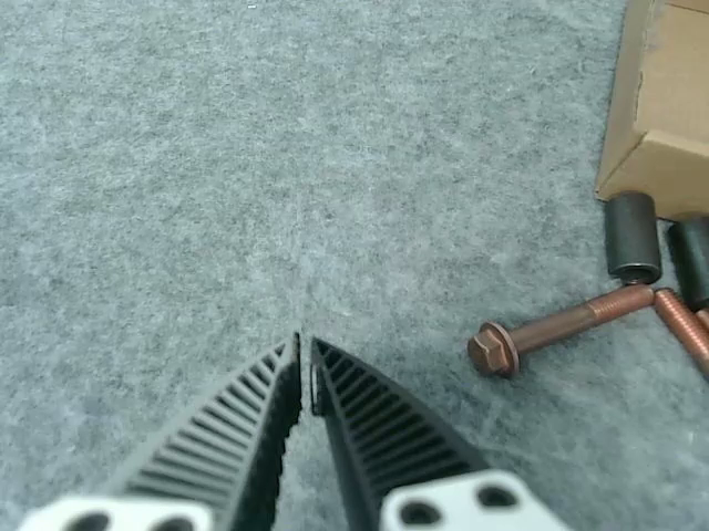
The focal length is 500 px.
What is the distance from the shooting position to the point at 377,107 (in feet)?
0.740

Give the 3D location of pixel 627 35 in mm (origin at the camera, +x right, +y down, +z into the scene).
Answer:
(129, -110, 236)

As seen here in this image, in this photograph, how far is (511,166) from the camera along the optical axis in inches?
8.24

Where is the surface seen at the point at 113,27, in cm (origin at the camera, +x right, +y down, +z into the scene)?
(-12.2, -12.4, 25.6)

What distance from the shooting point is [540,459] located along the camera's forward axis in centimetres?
15.7

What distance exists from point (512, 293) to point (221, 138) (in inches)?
5.45

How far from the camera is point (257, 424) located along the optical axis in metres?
0.095

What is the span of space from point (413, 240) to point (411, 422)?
0.107m

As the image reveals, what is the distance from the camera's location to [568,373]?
167 millimetres

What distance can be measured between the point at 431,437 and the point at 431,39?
21.4 centimetres

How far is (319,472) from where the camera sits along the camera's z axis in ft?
0.514

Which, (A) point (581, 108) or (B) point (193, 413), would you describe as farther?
(A) point (581, 108)

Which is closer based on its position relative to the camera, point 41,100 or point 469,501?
point 469,501

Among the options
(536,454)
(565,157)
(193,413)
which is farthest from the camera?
(565,157)

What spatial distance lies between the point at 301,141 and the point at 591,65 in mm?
141

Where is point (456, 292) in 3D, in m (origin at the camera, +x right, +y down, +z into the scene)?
(0.038, 0.008, 0.183)

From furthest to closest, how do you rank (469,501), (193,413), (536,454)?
(536,454), (193,413), (469,501)

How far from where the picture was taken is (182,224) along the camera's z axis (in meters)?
0.200

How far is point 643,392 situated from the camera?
0.534ft

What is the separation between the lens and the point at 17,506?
155 mm

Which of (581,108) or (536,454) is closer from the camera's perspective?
(536,454)

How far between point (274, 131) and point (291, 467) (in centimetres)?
14.0
